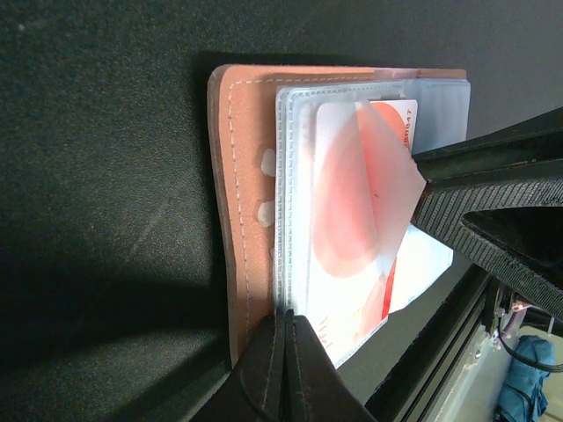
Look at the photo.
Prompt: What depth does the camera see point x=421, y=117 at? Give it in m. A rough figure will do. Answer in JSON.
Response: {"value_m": 0.13}

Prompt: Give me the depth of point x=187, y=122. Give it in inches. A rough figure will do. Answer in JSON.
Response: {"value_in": 3}

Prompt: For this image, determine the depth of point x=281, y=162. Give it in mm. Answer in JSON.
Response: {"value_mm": 79}

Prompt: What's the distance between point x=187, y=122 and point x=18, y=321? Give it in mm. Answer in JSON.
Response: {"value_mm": 45}

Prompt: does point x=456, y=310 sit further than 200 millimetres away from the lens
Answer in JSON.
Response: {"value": true}

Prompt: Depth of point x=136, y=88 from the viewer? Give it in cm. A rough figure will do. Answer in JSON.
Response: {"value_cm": 6}

